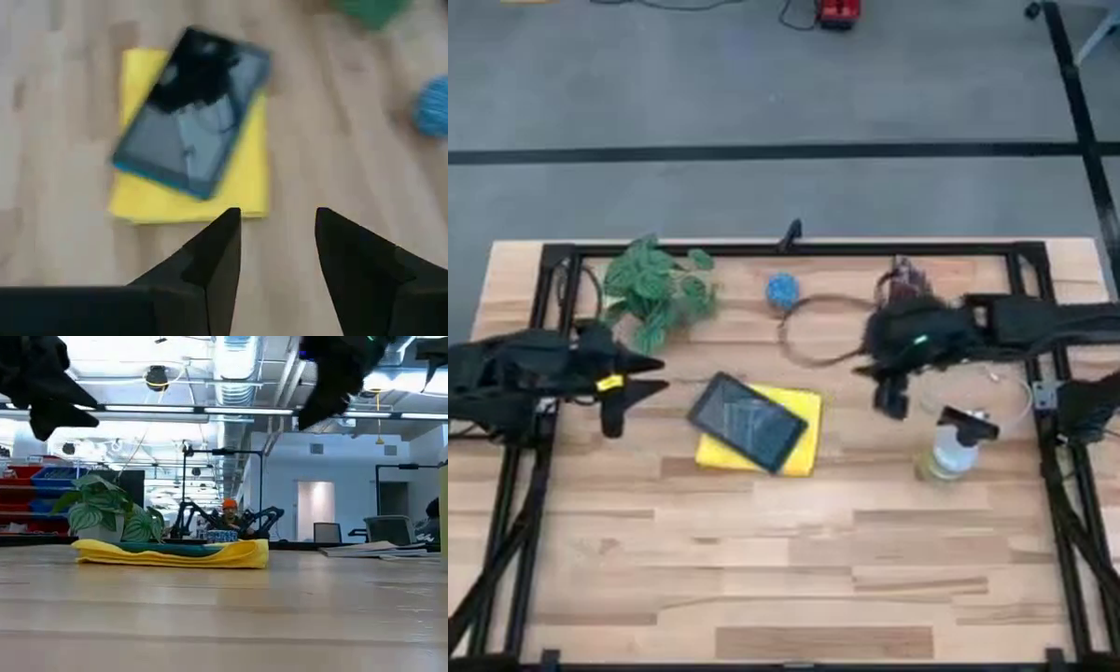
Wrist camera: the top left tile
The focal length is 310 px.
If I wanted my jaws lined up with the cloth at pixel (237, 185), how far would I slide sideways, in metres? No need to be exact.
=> Just about 0.03 metres to the left.
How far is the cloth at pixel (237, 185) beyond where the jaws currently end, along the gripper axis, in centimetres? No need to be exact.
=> Something like 18 centimetres.
